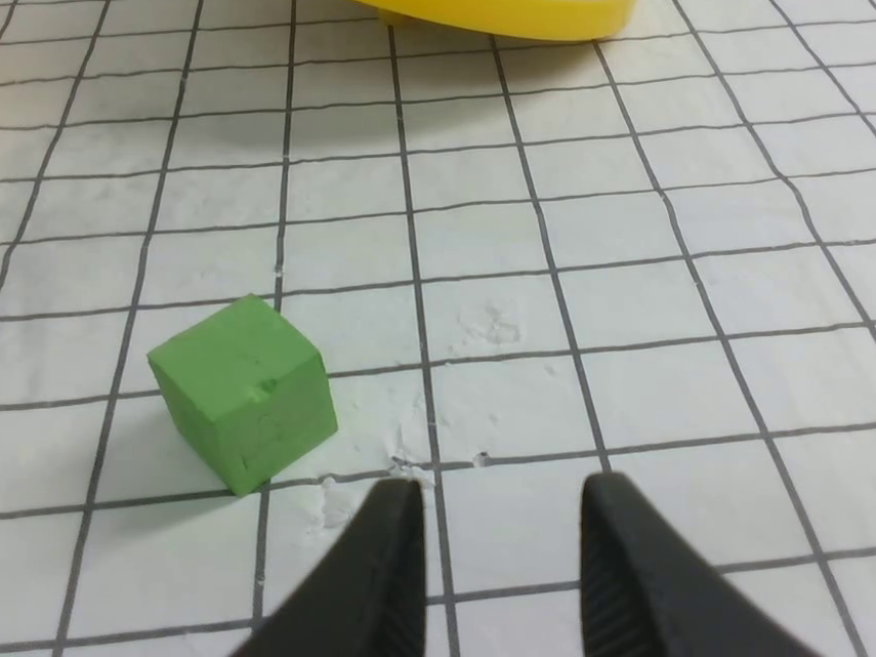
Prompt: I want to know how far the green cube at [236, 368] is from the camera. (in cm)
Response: It's 24.5 cm away.

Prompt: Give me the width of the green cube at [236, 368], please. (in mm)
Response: It measures about 45 mm.

